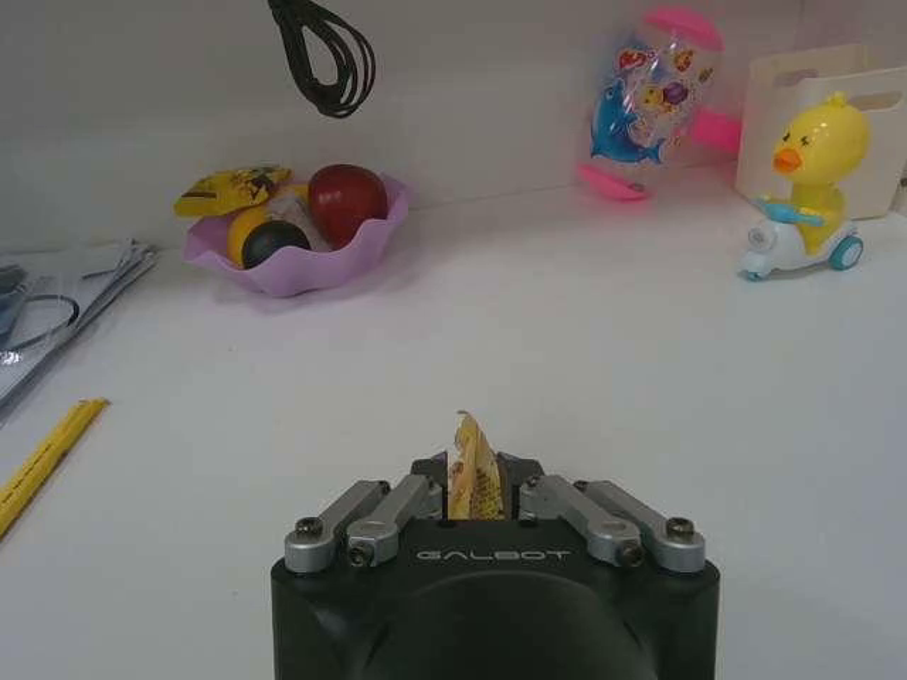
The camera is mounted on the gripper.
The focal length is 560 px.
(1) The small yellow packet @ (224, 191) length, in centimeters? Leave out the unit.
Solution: 9.5
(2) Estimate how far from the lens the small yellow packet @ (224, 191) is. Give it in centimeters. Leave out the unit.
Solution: 53.0
